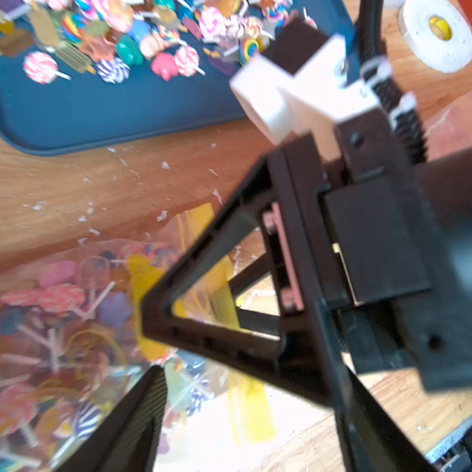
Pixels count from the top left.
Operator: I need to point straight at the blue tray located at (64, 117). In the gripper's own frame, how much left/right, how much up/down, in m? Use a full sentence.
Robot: Aligning the claw with the blue tray located at (64, 117) in gripper coordinates takes 0.154 m left and 0.066 m up.
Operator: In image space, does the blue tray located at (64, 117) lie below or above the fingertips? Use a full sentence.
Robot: The blue tray located at (64, 117) appears above the fingertips in the image.
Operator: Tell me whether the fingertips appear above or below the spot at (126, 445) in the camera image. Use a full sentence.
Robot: In the camera image, the fingertips are above the spot at (126, 445).
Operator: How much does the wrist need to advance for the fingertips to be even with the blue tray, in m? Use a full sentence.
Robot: Along the gripper's pointing direction, the blue tray lies ahead of the fingertips by 0.178 m.
